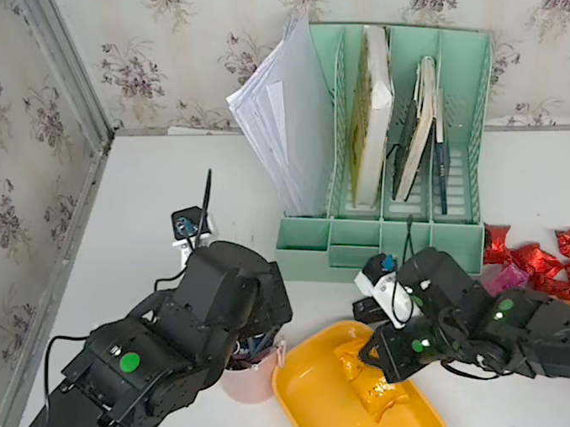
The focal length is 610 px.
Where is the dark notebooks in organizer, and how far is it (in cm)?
(422, 127), 97.7 cm
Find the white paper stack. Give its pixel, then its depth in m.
(284, 106), 0.920 m
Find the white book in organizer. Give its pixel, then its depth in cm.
(375, 90), 90.9 cm
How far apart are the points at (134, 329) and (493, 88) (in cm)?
89.7
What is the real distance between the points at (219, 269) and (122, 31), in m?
0.762
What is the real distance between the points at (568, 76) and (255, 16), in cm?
60.6
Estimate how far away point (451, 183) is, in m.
1.159
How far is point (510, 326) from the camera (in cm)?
60.8
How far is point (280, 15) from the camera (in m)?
1.073
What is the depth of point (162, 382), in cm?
46.2
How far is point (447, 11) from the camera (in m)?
1.097
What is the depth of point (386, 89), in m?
0.911
